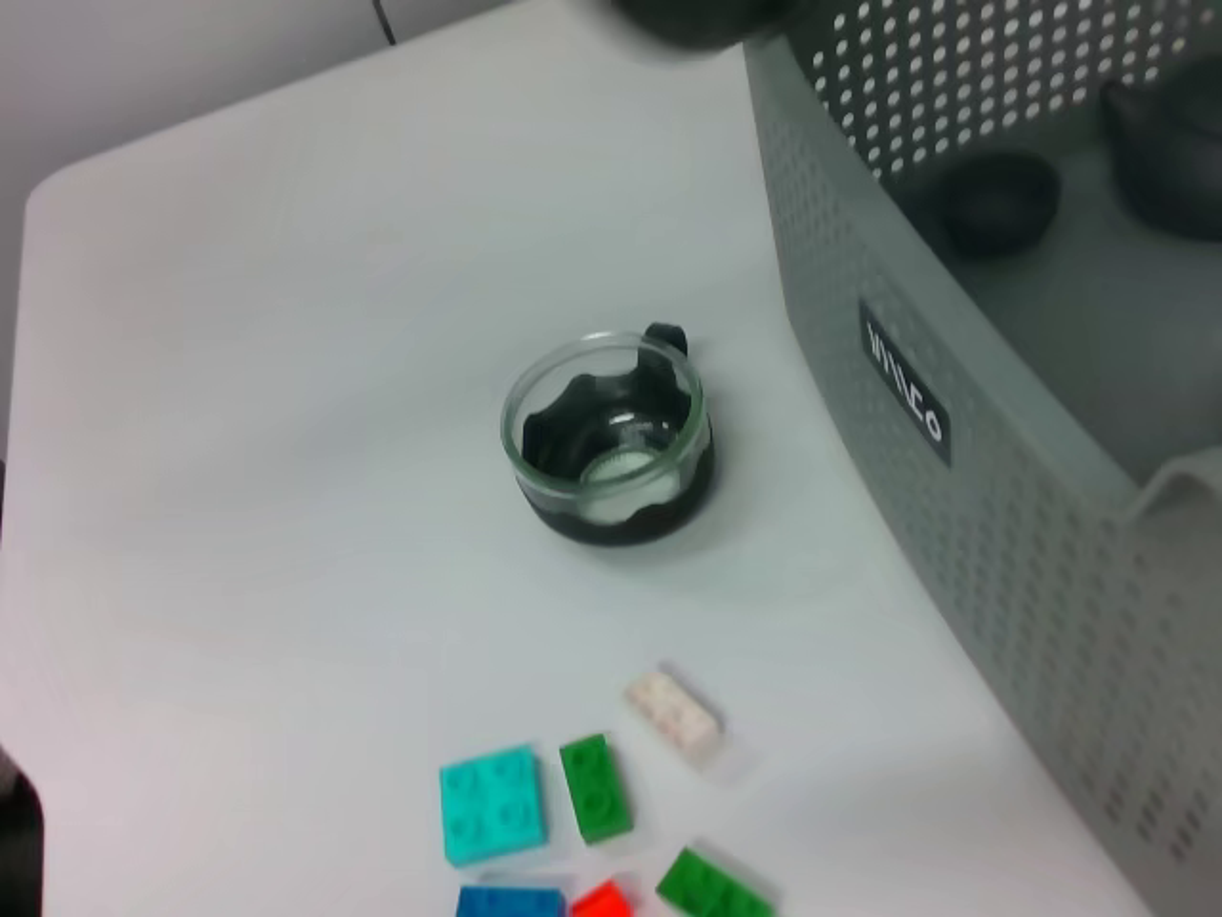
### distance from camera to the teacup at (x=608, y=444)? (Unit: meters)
0.449 meters

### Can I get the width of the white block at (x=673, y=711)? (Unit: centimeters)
1.6 centimeters

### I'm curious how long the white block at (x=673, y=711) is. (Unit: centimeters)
3.6 centimeters

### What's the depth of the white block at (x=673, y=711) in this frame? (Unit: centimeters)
38.2 centimeters

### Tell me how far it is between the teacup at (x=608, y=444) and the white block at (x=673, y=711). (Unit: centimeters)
11.4 centimeters

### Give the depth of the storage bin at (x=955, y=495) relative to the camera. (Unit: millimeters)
315 millimeters

